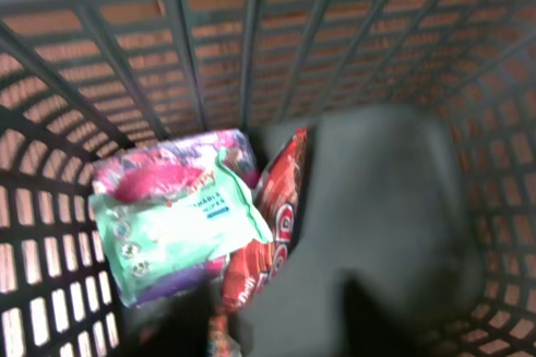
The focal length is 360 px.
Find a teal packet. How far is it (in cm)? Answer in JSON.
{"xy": [166, 235], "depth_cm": 25.1}
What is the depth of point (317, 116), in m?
0.36
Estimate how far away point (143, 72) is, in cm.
20.3
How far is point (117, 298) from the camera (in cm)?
31.1
